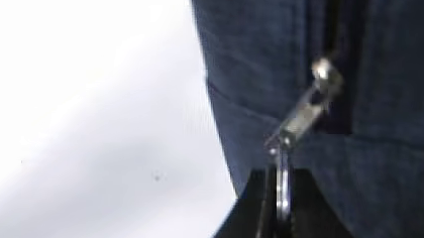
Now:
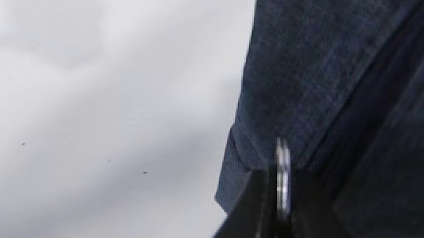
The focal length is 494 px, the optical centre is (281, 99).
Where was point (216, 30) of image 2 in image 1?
hidden
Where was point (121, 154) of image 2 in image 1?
[123, 162]
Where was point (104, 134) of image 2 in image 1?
[105, 143]
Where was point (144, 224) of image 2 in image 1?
[149, 236]
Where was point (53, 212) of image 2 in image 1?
[43, 232]
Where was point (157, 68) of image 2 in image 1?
[165, 70]
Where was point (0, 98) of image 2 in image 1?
out of view
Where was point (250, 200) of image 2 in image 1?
on the gripper
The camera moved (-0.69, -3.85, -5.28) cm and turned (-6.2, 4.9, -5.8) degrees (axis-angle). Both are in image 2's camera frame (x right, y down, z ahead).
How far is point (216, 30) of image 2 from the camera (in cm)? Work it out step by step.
Same point in image 1: hidden, so can't triangulate
Estimated depth ≈ 38.4 cm
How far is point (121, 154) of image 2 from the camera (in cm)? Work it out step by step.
Same point in image 1: (123, 162)
Lens distortion: small
Corrected for the turn = (123, 162) rotated by (6.2, -4.9, 5.8) degrees = (73, 91)
Disparity in y = 91 - 154 = -63 px
Pixels from centre = 91 - 99 = -8 px
Depth = (focal length · move down - pixels from centre · move ahead) / disparity = (494 · (-3.85) - (-8) · (-5.28)) / (-63) = (-1901.9 - 42.24) / (-63) = -1944.14 / (-63) = 30.9 cm
